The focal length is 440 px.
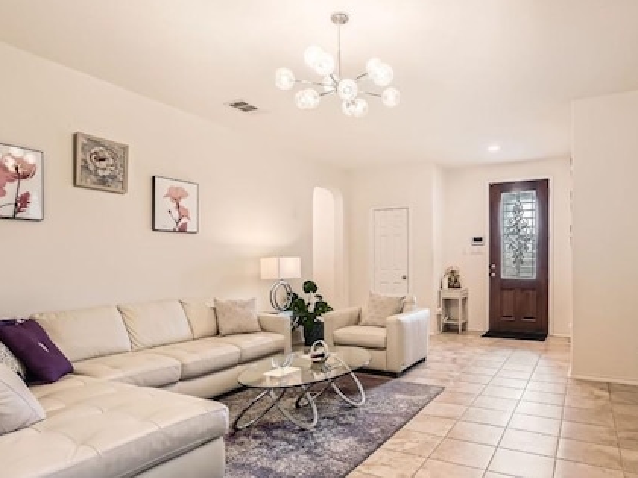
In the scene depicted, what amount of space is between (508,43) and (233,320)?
10.4ft

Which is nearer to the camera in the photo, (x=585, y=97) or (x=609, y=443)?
(x=609, y=443)

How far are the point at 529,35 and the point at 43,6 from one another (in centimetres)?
293

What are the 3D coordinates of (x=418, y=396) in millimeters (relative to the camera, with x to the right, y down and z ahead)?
(831, 1314, 3524)

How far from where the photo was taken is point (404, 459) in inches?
95.3

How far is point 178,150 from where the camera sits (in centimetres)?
450

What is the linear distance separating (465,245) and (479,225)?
14.8 inches

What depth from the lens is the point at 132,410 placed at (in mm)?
2095

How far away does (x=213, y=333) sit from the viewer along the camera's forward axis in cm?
417

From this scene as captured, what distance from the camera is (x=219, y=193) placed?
4904 mm

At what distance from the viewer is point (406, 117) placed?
456 cm

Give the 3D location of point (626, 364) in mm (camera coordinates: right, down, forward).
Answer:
(2773, 1136, 3685)

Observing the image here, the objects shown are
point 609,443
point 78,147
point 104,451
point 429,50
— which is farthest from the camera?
point 78,147

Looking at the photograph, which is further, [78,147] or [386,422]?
[78,147]

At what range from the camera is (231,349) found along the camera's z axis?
3.66 m

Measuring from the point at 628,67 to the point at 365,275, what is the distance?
4480 millimetres

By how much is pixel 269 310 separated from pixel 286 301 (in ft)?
0.88

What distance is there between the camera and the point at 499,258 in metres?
6.62

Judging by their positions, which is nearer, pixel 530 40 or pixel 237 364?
pixel 530 40

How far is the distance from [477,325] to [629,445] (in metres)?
4.34

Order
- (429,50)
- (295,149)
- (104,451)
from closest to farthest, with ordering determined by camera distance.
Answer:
(104,451)
(429,50)
(295,149)

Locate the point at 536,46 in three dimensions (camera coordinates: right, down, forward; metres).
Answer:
(1.49, -1.30, 2.98)

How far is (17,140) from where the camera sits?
10.9ft
